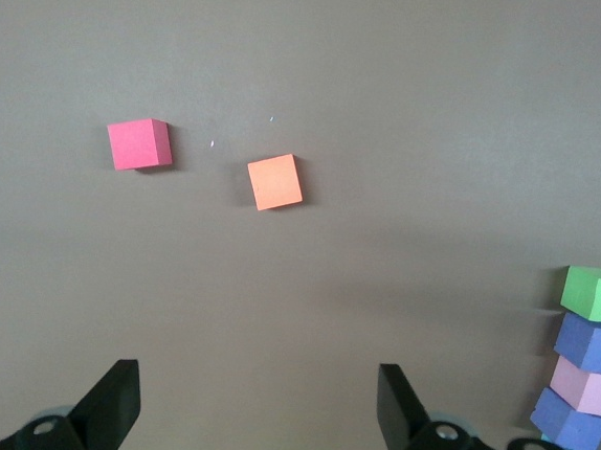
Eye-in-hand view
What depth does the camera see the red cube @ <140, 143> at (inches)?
20.4

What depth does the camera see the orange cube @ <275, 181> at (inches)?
20.5

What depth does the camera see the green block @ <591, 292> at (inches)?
21.2

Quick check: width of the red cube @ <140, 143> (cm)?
7.9

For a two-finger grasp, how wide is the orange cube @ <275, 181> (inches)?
2.4

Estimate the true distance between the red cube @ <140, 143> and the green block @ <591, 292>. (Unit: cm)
62.6

